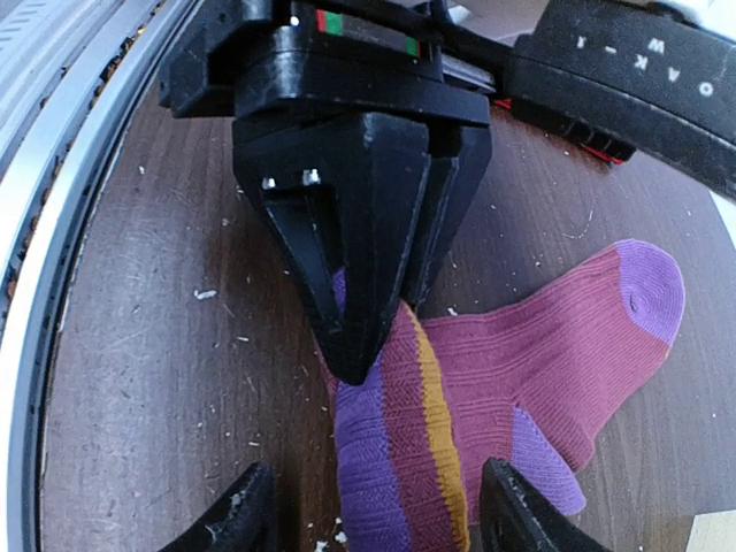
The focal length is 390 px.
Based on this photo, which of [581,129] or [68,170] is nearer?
[581,129]

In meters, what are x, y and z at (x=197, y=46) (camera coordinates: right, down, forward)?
(-0.038, -0.049, 0.069)

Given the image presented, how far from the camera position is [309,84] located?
6.2cm

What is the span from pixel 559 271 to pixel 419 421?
148 mm

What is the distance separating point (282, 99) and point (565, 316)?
16.3cm

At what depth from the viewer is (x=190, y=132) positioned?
0.522ft

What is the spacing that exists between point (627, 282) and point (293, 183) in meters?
0.201

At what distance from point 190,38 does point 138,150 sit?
9.8cm

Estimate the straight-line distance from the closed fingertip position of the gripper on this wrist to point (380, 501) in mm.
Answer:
6

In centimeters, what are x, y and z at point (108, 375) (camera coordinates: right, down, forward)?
(-8.8, 3.4, 10.7)

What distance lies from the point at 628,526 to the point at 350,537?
16.7 centimetres

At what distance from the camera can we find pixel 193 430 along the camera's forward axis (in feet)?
0.362

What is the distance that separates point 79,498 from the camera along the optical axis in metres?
0.085

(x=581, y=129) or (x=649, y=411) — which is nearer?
(x=581, y=129)

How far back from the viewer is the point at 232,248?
0.143 metres

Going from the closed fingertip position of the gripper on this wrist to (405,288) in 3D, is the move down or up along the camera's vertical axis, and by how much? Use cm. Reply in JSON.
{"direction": "up", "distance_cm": 5.0}

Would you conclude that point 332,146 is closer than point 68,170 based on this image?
Yes

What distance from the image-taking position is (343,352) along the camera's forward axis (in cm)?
11.3

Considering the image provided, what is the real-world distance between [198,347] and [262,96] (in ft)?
0.303

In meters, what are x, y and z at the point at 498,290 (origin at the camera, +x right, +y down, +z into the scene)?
(0.060, 0.008, 0.182)

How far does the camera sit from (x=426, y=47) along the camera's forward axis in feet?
0.270

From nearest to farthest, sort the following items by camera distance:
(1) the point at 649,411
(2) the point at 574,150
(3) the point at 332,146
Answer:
(3) the point at 332,146
(1) the point at 649,411
(2) the point at 574,150

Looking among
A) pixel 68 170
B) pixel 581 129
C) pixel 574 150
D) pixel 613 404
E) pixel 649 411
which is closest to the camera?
pixel 581 129

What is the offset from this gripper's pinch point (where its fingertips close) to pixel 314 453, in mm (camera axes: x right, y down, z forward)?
(-22, 6, 29)

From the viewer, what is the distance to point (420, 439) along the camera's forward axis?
0.095 meters

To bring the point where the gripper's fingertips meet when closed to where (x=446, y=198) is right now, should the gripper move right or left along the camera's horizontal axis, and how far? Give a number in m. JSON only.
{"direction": "right", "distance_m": 0.018}

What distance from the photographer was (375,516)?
0.282 feet
